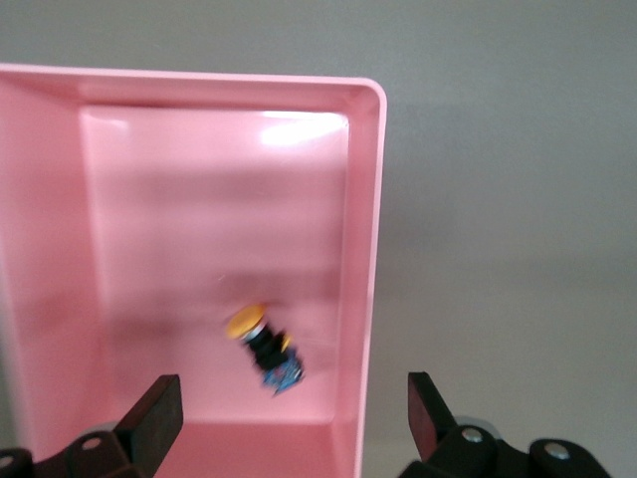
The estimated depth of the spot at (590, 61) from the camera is thirty-two centimetres.
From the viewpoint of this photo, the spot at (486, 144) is thirty-three centimetres away.
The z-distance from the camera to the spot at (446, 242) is thirty-five centimetres.
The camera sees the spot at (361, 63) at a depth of thirty-one centimetres.
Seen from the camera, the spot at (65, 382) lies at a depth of thirty centimetres.
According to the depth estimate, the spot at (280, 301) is thirty-five centimetres from the camera.
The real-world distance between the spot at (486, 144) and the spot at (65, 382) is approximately forty centimetres.
